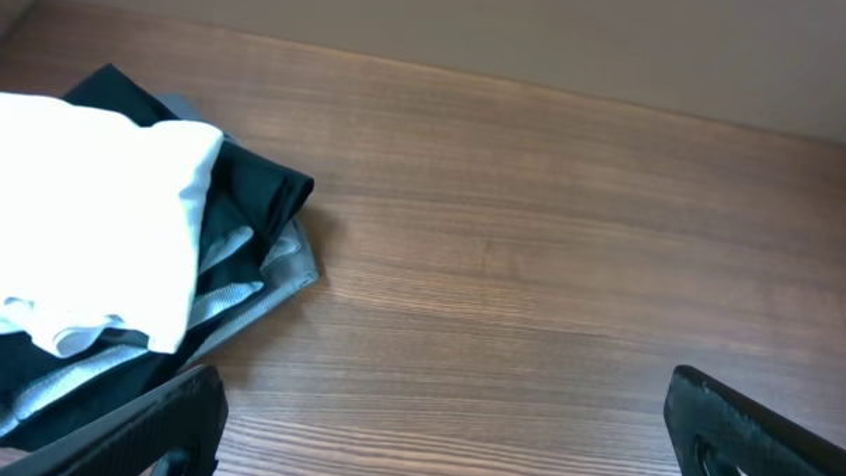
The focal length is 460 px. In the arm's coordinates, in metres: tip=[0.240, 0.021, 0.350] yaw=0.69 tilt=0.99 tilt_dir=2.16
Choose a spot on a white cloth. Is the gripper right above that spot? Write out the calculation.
White cloth: pixel (104, 177)
Where the gripper would land: (380, 467)
Error right in the image ≈ -0.235 m
Error up in the image ≈ 0.189 m
Image right, in the arm's axes = (cos(yaw), sin(yaw)) = (cos(0.69), sin(0.69)) = (0.771, 0.637)
Image up, in the arm's axes = (-sin(yaw), cos(yaw)) = (-0.637, 0.771)
Move = error right * image right + error up * image up = -0.235 * (0.771, 0.637) + 0.189 * (-0.637, 0.771) = (-0.302, -0.004) m
New position = tip + move = (0.240, 0.021) + (-0.302, -0.004) = (-0.062, 0.017) m
Distance to move = sqrt((-0.302)^2 + (-0.004)^2) = 0.302 m
Lined up (within 0.02 m)? 0.302 >= 0.02, so no
